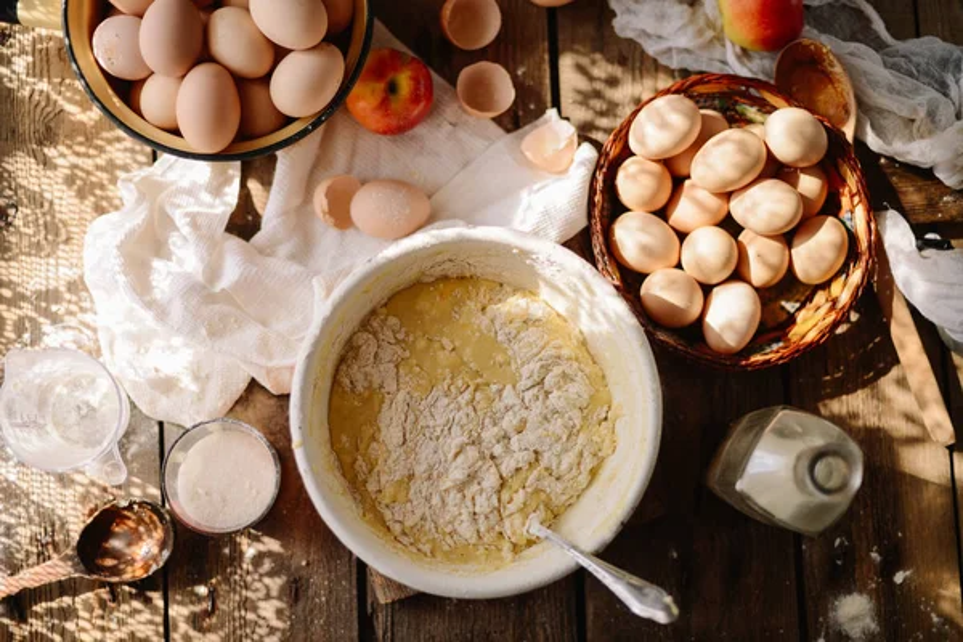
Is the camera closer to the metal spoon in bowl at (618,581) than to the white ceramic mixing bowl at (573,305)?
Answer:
yes
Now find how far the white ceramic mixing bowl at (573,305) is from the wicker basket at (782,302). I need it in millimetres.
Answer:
Roughly 179 millimetres in a straight line.
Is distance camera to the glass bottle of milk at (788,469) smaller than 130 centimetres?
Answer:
yes
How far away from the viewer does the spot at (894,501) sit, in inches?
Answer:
Close to 43.3 inches.
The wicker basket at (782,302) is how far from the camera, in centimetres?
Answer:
Depth: 107.8 centimetres.
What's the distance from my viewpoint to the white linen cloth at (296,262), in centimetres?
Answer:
Roughly 108.7 centimetres.
